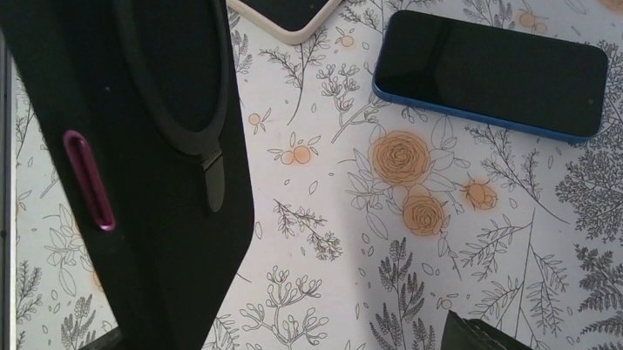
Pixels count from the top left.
Pushing the blue-edged phone from its right side in the image, would it travel toward the edge or the middle of the photo?
(A) the edge
(B) the middle
B
Which way does the blue-edged phone travel if it's shoved inward, toward the photo's middle, left or right?
(A) right
(B) left
B
